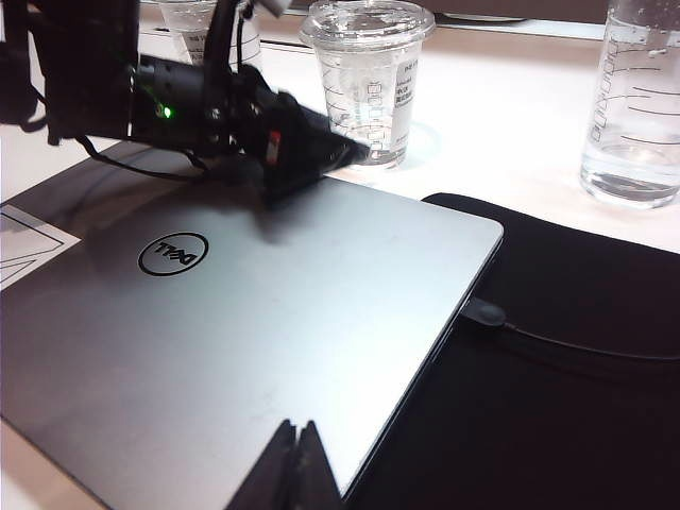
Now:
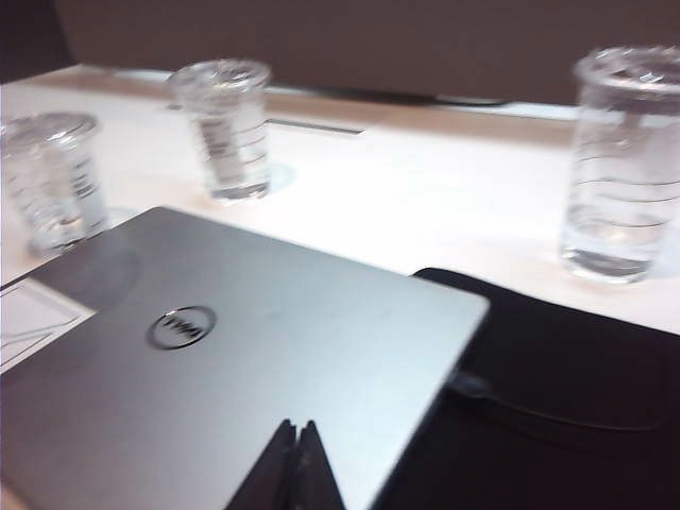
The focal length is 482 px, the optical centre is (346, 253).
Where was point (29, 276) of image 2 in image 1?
[10, 203]
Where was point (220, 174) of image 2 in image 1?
hidden
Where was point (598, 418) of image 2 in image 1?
[620, 345]
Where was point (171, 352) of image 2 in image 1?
[164, 278]
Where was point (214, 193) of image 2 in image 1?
hidden
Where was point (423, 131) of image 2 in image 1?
[431, 51]
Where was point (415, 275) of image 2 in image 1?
[425, 200]
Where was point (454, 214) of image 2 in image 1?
[464, 138]
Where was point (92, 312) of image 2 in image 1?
[77, 240]
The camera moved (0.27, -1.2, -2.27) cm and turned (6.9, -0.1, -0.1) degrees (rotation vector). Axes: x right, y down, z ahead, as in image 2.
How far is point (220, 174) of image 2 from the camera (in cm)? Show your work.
In image 1: hidden, so can't triangulate
Estimated depth ≈ 48.8 cm
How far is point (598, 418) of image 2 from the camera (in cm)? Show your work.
In image 1: (620, 345)
Lens distortion: small
With the camera's turn undone = (620, 345) rotated by (-6.9, 0.1, 0.1) degrees = (629, 408)
Shift in x = 629 - 598 = 31 px
Pixels from centre = 629 - 346 = 283 px
Depth = (focal length · move right - pixels from centre · move ahead) / shift = (482 · 0.27 - 283 · (-2.27)) / 31 = (130.14 - (-642.41)) / 31 = 772.55 / 31 = 24.9 cm
